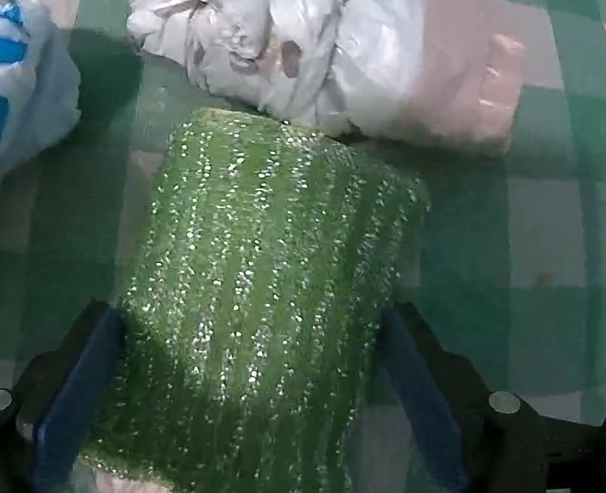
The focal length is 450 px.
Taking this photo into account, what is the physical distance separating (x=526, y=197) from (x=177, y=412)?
12.0cm

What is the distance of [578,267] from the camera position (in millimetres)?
131

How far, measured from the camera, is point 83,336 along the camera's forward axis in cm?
9.1

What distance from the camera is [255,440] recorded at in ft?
0.344

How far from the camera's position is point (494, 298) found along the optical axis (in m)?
0.129

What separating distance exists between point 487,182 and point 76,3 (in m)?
0.154

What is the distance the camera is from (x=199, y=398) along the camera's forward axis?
0.346ft

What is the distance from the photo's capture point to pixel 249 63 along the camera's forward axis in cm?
9.7

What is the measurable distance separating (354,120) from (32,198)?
0.101 metres

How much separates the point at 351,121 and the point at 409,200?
28 millimetres

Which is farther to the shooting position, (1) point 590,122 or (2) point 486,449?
(1) point 590,122

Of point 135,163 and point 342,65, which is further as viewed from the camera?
point 135,163

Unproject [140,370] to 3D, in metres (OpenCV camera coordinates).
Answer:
(-0.040, 0.032, 0.107)

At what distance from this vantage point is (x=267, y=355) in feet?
0.353

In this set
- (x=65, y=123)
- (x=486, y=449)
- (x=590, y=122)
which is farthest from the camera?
(x=590, y=122)

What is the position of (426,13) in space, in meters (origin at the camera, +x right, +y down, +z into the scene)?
(0.033, -0.057, 0.101)

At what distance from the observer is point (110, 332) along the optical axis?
0.329ft

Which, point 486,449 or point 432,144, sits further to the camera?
point 432,144

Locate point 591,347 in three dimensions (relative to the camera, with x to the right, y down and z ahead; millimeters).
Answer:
(96, 36, 127)

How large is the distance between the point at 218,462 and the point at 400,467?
0.052 metres

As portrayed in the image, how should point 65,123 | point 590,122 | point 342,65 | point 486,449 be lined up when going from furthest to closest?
point 590,122
point 65,123
point 342,65
point 486,449

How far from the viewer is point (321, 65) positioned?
0.097 m
